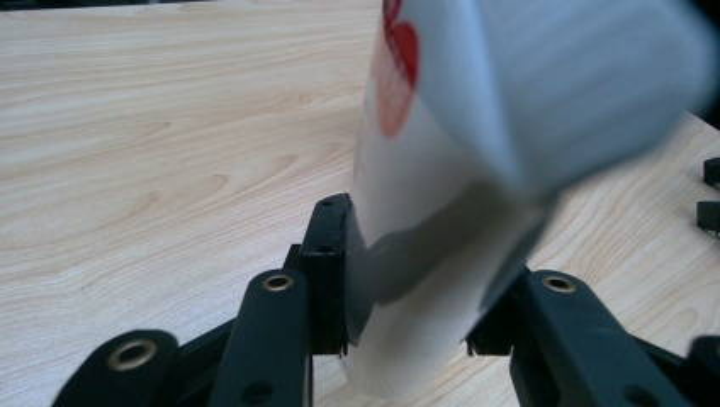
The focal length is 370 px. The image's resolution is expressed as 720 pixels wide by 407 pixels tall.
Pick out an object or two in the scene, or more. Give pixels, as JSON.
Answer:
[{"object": "small white carton", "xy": [440, 195]}]

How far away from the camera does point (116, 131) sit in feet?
0.807

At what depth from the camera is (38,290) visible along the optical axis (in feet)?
0.576

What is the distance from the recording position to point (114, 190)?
21.8 cm

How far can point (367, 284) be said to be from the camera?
74mm

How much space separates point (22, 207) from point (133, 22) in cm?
20.9

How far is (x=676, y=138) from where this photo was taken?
1.263 feet

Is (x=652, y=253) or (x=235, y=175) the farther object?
(x=652, y=253)

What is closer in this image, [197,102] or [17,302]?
[17,302]

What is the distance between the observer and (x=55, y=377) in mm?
156

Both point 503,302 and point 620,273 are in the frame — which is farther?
point 620,273

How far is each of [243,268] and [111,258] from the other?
68 millimetres

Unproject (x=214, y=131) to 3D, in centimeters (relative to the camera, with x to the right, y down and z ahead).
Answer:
(-10.4, -5.2, 26.4)

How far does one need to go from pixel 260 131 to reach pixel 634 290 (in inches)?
11.13

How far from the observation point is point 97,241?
196mm

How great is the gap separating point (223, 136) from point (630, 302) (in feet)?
0.977

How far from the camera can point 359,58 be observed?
1.189 ft

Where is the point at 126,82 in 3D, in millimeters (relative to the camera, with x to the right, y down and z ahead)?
(-178, -93, 278)
